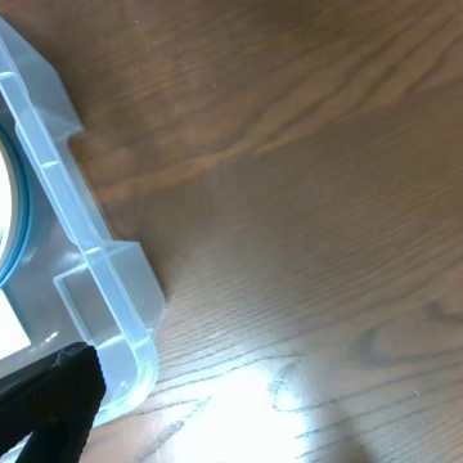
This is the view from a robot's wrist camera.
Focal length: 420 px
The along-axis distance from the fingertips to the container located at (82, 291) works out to 8.6 inches.
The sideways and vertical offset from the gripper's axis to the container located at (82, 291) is 7.0 inches left and 4.6 inches down.
